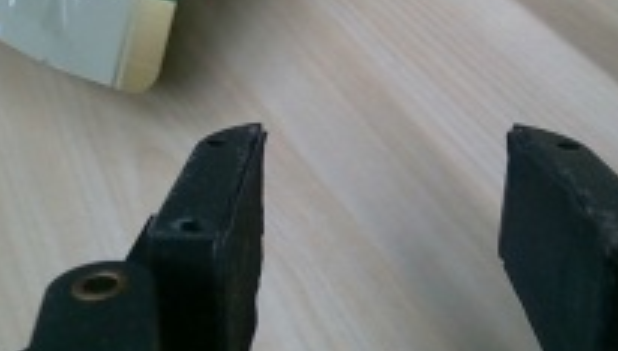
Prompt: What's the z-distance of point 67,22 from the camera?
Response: 7.6 inches.

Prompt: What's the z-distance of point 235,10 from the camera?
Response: 8.3 inches.

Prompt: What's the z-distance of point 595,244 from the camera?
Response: 2.9 inches.

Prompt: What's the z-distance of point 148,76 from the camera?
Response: 7.4 inches.

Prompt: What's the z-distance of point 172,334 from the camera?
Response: 3.0 inches.

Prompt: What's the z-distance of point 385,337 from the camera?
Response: 6.0 inches.

